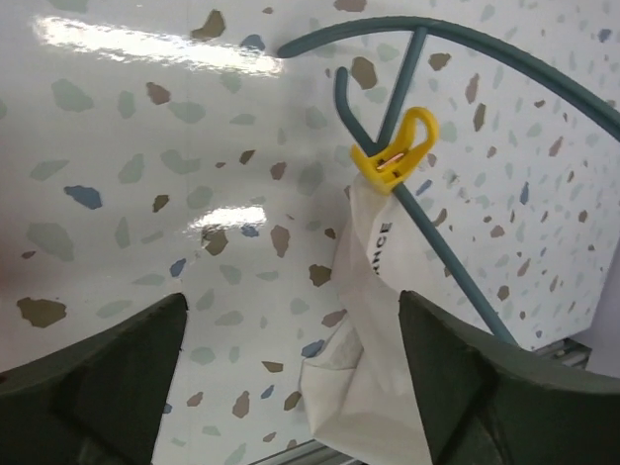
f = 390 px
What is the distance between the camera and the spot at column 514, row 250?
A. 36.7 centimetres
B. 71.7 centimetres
A
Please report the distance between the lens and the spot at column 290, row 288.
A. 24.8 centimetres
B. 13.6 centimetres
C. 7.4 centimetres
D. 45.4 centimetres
A
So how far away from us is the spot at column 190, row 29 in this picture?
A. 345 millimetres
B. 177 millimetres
B
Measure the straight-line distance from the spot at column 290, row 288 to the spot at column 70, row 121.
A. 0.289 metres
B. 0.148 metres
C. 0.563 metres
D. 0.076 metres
B
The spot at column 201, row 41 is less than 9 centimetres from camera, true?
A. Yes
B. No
B
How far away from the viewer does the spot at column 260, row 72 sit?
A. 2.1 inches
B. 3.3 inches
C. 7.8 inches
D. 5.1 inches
C
